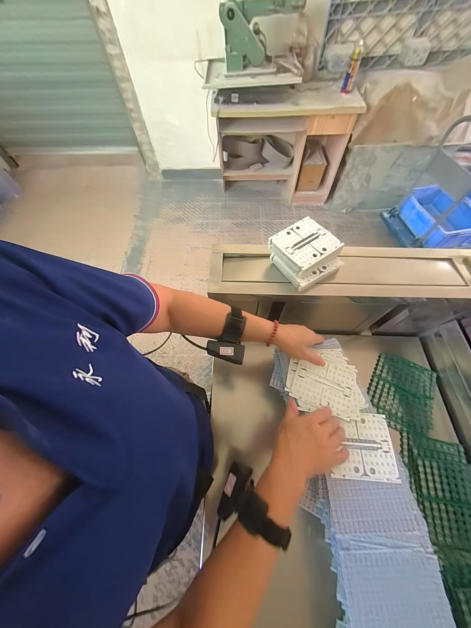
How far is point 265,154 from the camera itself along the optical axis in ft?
6.056

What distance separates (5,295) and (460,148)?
2.760 metres

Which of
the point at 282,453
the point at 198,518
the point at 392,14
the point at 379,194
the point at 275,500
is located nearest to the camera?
the point at 275,500

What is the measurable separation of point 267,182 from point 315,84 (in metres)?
0.711

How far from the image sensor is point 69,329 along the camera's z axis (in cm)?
19.5

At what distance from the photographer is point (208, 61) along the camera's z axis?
143.9 cm

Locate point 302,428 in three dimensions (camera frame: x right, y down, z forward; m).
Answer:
(0.105, 0.178, 0.341)

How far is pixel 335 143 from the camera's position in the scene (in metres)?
1.644

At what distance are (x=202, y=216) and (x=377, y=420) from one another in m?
2.007

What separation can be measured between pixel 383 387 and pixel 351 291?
0.283 meters

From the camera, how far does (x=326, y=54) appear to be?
144.9cm

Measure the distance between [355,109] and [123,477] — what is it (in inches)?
82.60

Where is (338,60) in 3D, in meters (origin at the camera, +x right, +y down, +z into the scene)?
(0.678, -1.664, 1.438)

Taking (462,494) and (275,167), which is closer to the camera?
(462,494)

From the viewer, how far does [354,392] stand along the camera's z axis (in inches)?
17.17

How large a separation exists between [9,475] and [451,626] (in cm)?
56.7

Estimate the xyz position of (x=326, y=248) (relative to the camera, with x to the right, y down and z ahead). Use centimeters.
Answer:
(18.7, -13.5, 45.0)

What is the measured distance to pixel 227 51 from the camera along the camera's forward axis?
127.8 centimetres

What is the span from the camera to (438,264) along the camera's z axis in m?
0.509

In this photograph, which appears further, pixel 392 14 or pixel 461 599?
pixel 392 14

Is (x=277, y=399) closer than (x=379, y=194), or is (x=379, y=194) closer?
(x=277, y=399)

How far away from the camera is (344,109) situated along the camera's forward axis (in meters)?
1.428

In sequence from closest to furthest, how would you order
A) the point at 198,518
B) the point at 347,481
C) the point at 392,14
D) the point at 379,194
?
the point at 347,481, the point at 198,518, the point at 392,14, the point at 379,194
